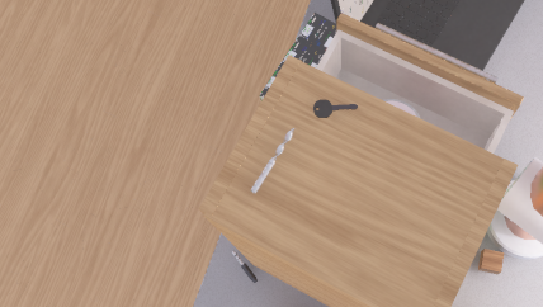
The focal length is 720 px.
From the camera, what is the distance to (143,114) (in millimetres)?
2345

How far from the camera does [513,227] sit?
115.0 cm

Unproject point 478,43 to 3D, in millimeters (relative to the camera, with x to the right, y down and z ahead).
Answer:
(375, -198, 1288)

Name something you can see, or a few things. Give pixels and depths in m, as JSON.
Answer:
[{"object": "cube", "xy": [491, 261], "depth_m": 1.164}, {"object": "key", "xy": [329, 108], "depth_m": 0.816}]

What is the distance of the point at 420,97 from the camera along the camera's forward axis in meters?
0.929

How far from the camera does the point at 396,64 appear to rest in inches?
34.37

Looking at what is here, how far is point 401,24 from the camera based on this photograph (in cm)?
131.2

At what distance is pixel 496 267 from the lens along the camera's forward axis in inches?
45.72

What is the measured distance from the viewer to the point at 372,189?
79.0 cm

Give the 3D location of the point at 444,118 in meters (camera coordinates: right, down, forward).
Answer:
(0.230, -0.046, 0.950)

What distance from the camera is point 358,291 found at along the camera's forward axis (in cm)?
76.2
